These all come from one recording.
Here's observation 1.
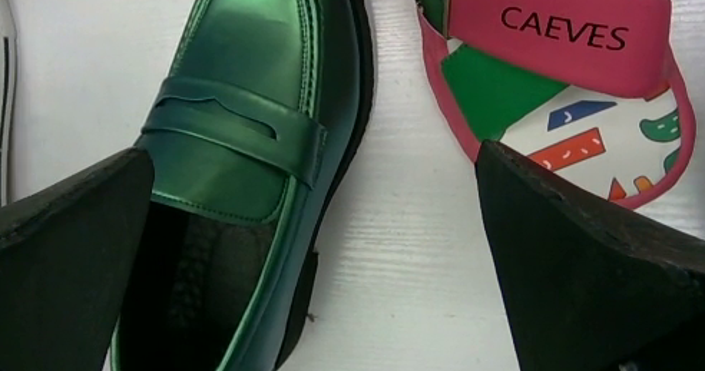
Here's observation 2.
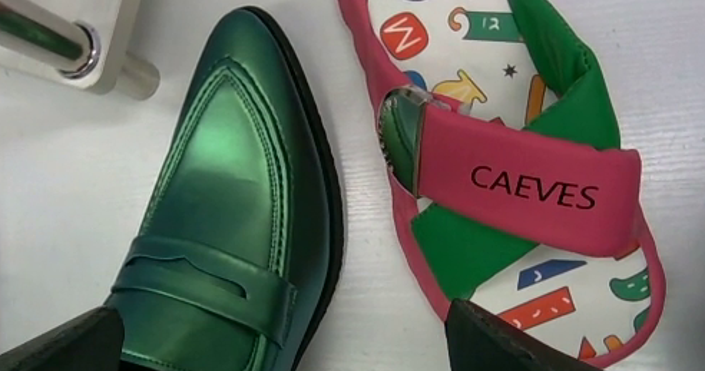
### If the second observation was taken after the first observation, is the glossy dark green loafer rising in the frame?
no

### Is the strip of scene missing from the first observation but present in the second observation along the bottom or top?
top

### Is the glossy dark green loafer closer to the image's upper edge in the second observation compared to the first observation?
no

